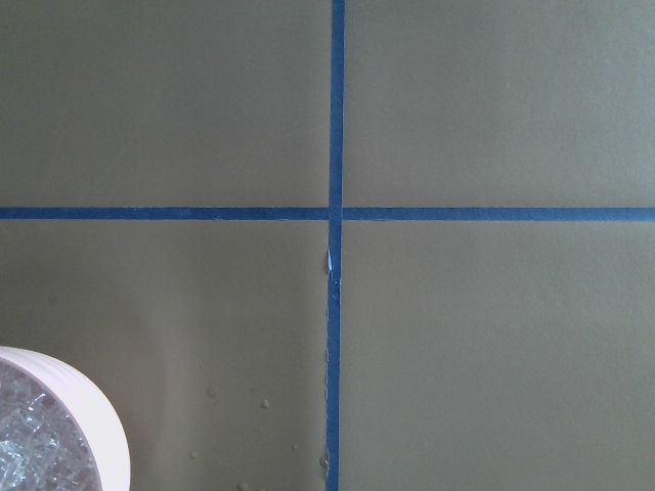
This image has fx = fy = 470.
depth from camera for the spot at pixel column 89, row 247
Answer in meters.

0.387m

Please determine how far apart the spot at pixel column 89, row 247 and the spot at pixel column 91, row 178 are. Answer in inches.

2.2in

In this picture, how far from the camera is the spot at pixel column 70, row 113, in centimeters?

39.0cm

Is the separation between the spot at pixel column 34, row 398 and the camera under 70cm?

Yes

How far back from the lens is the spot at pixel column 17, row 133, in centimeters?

39.3cm

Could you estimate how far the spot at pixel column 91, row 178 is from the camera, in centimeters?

38.8cm

